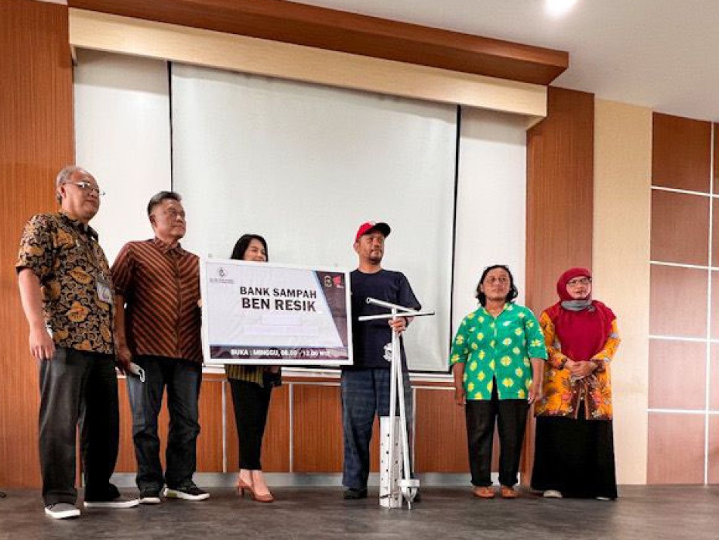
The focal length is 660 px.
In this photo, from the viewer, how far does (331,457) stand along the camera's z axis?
424 cm

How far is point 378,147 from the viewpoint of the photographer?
4.58 m

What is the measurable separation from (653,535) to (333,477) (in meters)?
1.99

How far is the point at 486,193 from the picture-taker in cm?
497

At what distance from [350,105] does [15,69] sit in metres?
2.10

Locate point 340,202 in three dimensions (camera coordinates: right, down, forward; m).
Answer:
(-0.13, -0.45, 4.43)

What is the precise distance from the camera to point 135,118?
397 centimetres

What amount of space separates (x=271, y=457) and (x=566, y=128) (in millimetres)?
3304

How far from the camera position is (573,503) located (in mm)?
3614

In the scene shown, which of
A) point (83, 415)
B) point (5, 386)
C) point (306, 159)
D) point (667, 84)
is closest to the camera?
point (83, 415)

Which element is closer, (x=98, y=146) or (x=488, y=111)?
(x=98, y=146)

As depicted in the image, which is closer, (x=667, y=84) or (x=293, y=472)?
(x=293, y=472)

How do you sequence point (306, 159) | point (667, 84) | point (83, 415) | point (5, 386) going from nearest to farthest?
point (83, 415)
point (5, 386)
point (306, 159)
point (667, 84)

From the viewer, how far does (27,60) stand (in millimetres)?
3732

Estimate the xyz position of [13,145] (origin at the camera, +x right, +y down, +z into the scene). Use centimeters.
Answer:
(-200, -72, 368)

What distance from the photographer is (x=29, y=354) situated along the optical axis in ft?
11.9

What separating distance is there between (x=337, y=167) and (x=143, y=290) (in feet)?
6.13

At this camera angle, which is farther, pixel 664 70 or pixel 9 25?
pixel 664 70

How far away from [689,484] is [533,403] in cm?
223

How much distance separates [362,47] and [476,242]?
1599 mm

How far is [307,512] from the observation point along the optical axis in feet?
9.61

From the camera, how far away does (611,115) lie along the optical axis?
545cm

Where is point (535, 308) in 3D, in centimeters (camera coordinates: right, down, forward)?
(128, 28, 498)
